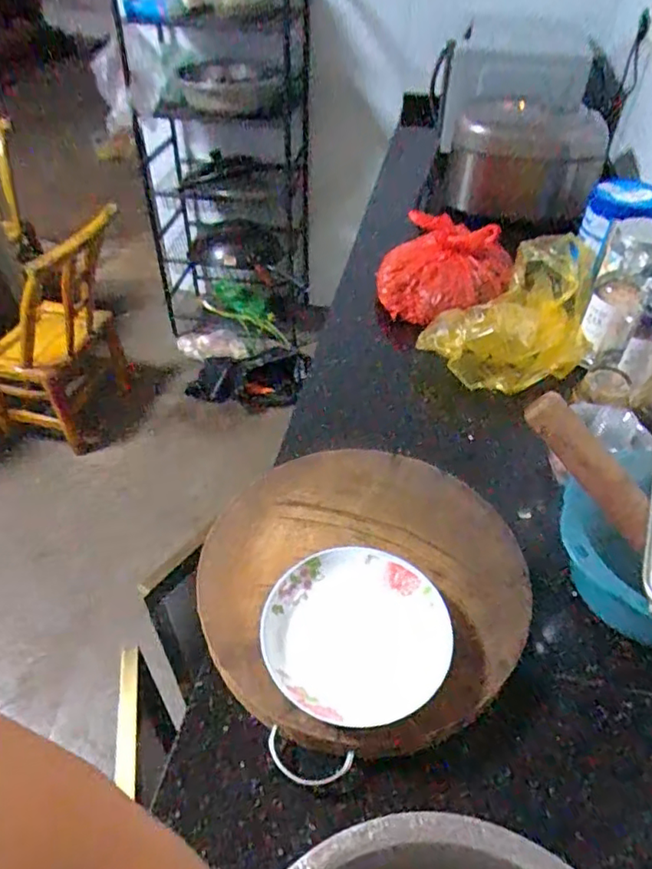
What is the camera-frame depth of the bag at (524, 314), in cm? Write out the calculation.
Edge pixels: (456, 379), (594, 257)
Real span parallel to the image plane: about 30.9 cm
Span in pixels = sqrt((594 - 456)^2 + (379 - 257)^2) = 184 px
Focal length: about 590 px
Depth = focal length * real span / span in pixels = 590 * 30.9 / 184 = 99.1 cm
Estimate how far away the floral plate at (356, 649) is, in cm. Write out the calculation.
Edge pixels: (259, 637), (454, 637)
Real span parallel to the image plane: about 18.9 cm
Span in pixels = 454 - 259 = 195 px
Depth = focal length * real span / span in pixels = 590 * 18.9 / 195 = 57.2 cm
